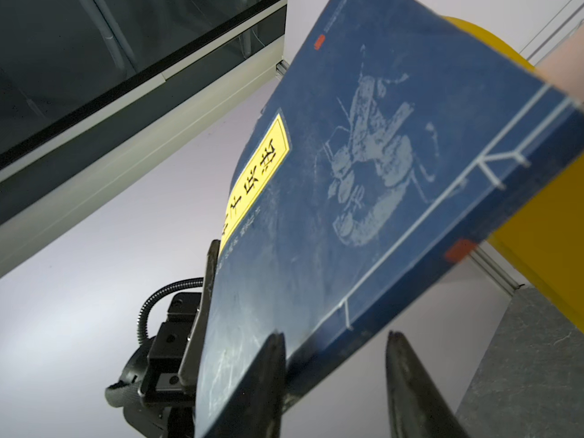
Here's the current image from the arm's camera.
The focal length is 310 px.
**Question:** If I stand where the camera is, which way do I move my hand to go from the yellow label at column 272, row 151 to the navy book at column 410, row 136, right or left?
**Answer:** right

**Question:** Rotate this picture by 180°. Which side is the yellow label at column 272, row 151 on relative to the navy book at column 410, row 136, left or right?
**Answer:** right

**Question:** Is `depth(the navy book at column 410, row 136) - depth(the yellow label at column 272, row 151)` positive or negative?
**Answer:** negative

